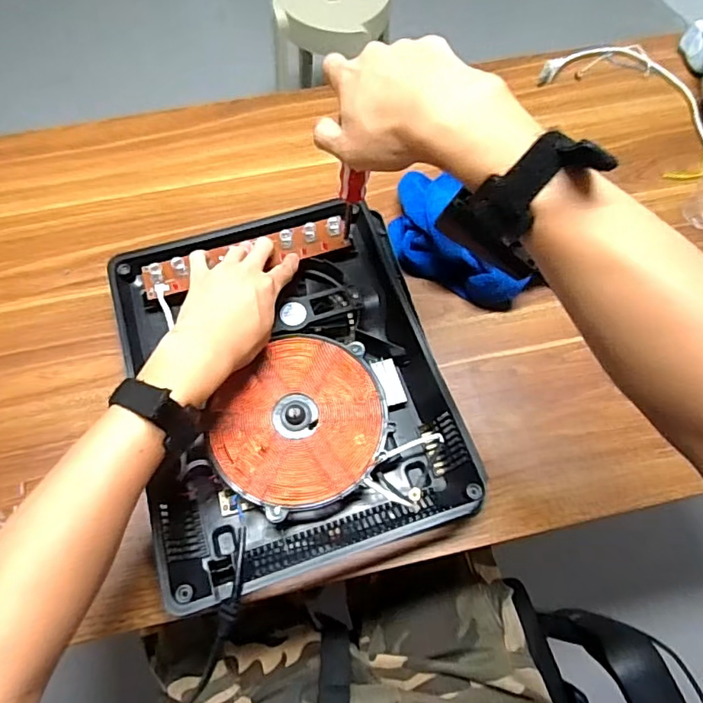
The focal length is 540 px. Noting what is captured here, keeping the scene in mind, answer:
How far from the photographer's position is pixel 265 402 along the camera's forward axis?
0.482 m

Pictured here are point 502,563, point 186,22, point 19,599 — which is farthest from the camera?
point 186,22

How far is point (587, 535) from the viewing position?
2.691ft

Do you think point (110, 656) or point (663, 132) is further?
point (110, 656)

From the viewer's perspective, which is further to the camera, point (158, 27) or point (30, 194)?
point (158, 27)

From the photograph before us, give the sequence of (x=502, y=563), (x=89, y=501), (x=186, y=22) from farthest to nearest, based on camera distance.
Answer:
(x=186, y=22) > (x=502, y=563) > (x=89, y=501)

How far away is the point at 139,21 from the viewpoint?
7.604 feet

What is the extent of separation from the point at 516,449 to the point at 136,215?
0.496 meters

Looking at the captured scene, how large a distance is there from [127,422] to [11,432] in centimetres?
25.3

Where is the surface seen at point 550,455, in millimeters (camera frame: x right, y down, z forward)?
(190, 100, 523)

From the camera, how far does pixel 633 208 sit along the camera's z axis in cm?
28.5

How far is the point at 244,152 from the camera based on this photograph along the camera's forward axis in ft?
2.216

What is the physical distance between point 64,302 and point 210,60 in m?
2.250

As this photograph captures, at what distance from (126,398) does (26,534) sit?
10.7 cm

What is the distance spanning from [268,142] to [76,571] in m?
0.538

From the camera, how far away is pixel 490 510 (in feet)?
1.656

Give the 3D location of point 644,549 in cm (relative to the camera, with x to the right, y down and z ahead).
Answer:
(40.5, 27.4, 76.1)

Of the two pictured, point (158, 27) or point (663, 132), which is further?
point (158, 27)

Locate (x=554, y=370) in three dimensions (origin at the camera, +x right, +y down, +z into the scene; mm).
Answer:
(207, 19, 558)

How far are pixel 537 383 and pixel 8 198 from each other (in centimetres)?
63.9

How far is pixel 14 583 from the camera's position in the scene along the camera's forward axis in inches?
11.63

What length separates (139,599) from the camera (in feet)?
1.545

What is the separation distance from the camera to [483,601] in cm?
61.9
